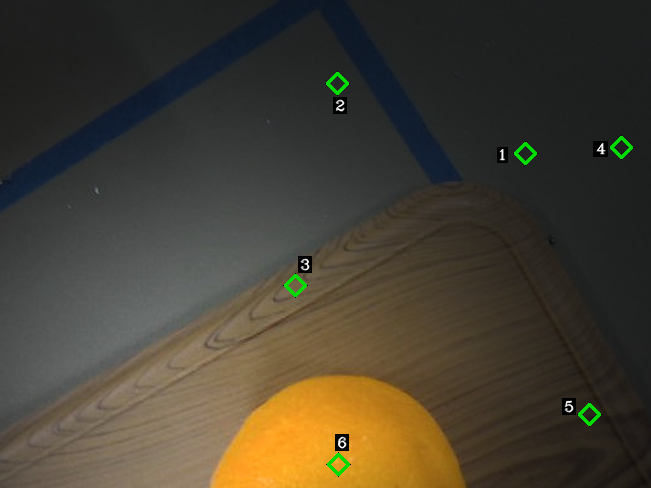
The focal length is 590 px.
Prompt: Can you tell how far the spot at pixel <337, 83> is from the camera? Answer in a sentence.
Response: The range from the camera to the spot at pixel <337, 83> is 21.1cm.

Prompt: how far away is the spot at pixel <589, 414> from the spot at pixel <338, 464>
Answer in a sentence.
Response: The straight-line distance between the spot at pixel <338, 464> and the spot at pixel <589, 414> is 9.4cm.

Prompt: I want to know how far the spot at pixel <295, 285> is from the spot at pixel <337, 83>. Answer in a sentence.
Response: distance from the spot at pixel <295, 285> to the spot at pixel <337, 83> is roughly 7.4cm

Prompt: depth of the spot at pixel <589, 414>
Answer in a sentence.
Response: The spot at pixel <589, 414> sits 19.3cm from the camera.

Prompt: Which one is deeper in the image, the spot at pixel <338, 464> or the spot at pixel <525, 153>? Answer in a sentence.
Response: Between the spot at pixel <525, 153> and the spot at pixel <338, 464>, the one lying at greater depth is the spot at pixel <525, 153>.

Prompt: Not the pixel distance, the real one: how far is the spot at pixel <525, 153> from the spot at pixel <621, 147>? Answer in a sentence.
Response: A string stretched from the spot at pixel <525, 153> to the spot at pixel <621, 147> would measure 3.4cm.

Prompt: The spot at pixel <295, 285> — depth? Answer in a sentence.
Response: The spot at pixel <295, 285> lies at roughly 20.0cm from the camera.

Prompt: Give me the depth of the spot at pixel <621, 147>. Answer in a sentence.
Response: In this image, the depth of the spot at pixel <621, 147> is roughly 20.8cm.

